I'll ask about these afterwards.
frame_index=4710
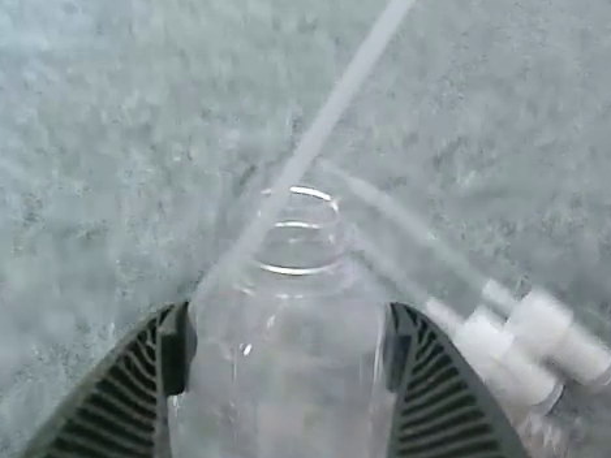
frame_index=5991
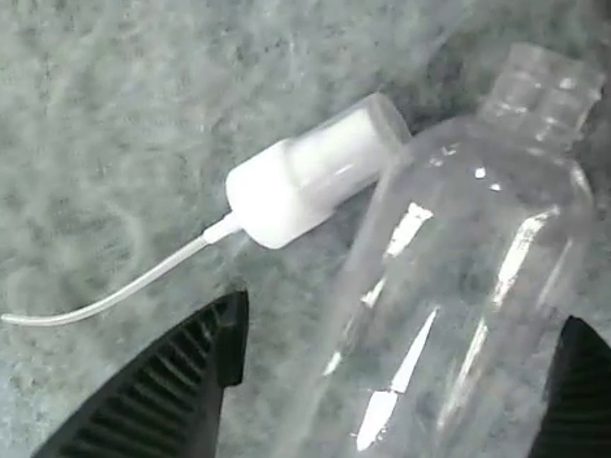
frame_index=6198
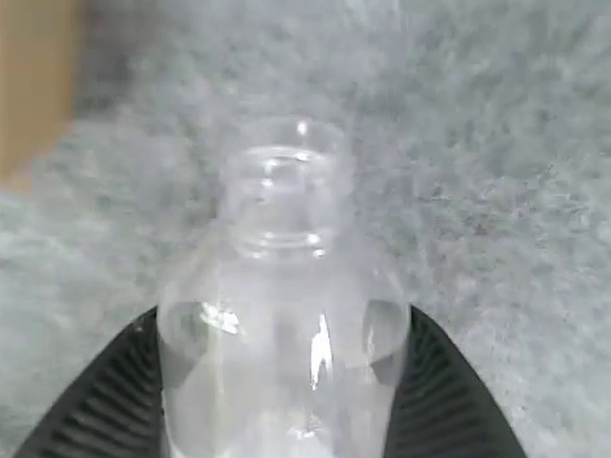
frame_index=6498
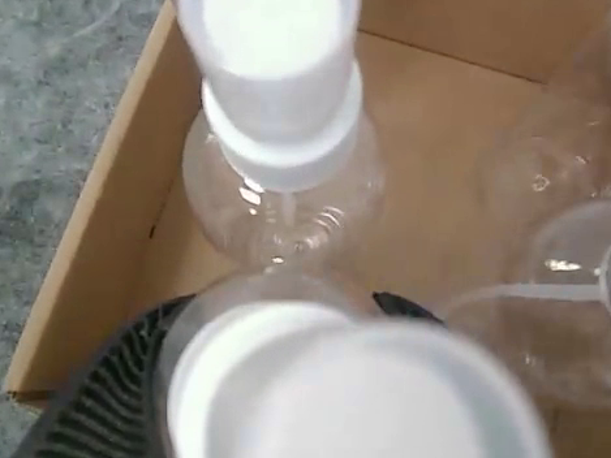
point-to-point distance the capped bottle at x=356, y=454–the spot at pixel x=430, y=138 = 17 centimeters
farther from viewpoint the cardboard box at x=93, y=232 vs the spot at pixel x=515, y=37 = the spot at pixel x=515, y=37
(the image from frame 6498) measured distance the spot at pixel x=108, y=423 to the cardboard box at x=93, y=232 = 8 centimeters
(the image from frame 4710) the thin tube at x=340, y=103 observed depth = 29 centimeters
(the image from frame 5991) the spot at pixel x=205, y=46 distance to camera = 16 centimeters
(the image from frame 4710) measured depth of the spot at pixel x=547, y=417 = 23 centimeters
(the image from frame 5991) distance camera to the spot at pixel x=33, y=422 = 23 centimeters
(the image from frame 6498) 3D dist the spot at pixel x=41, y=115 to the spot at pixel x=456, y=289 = 16 centimeters
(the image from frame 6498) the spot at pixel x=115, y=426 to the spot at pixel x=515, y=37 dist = 18 centimeters
